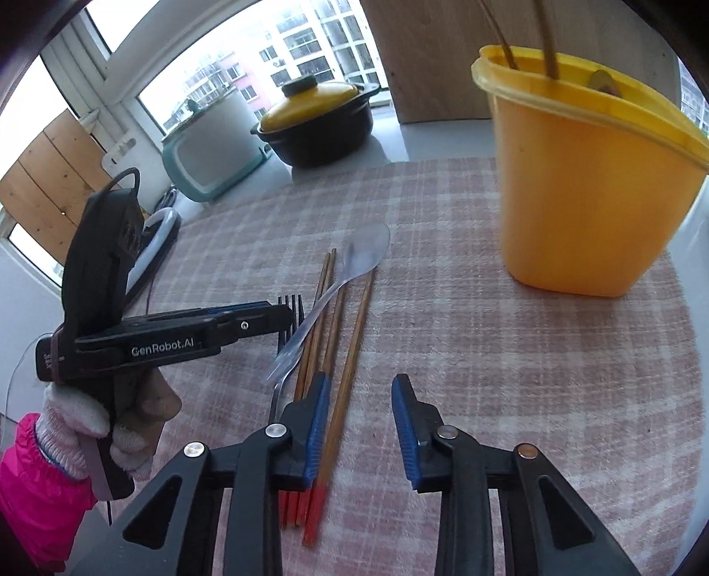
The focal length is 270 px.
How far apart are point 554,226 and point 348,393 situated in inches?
6.23

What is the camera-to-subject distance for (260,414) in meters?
0.184

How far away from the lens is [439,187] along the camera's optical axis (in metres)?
0.241

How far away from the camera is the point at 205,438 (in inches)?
7.35

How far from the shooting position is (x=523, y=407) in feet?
0.434

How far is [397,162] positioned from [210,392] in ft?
1.012

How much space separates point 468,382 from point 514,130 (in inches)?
5.47

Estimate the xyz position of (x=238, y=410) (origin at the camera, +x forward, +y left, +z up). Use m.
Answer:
(0.191, 0.093, -0.081)

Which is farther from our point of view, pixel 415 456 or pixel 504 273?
pixel 504 273

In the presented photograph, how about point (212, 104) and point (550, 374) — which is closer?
point (550, 374)

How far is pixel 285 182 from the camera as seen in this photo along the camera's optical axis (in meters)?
0.343

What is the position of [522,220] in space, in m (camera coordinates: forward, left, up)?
(0.126, -0.092, 0.049)

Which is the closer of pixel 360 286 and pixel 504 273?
pixel 504 273

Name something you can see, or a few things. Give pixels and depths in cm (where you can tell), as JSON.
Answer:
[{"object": "white-teal appliance", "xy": [208, 150], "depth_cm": 33.5}, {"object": "yellow lid", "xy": [313, 104], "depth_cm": 26.5}, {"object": "yellow utensil holder", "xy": [585, 177]}, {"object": "spoon", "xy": [355, 266], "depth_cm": 22.4}]

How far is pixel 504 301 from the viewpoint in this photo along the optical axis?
0.168 metres

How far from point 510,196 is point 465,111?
29.1cm

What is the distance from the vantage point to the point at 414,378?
0.164m

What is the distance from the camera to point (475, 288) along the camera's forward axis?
180 mm
